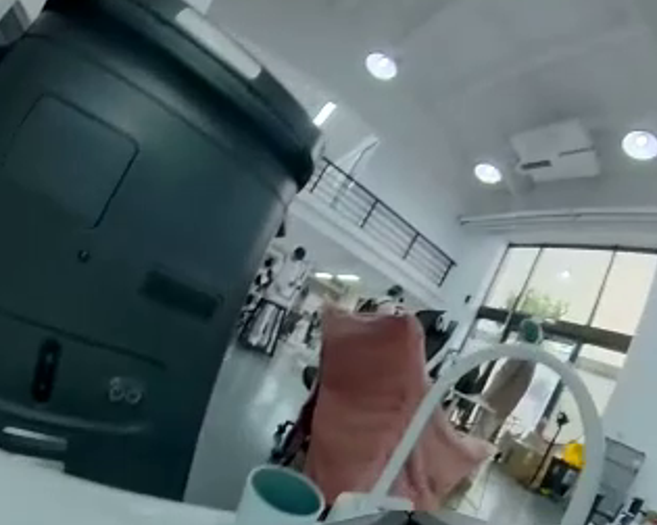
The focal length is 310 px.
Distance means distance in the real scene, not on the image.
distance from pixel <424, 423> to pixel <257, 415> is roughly 204 cm
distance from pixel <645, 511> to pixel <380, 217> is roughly 666 cm
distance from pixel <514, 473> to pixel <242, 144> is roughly 456 cm
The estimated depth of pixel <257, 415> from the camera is 203 cm.
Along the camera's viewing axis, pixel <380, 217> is 666 cm out.
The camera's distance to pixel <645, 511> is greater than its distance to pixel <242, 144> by 118 cm.
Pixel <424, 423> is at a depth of 29 cm.
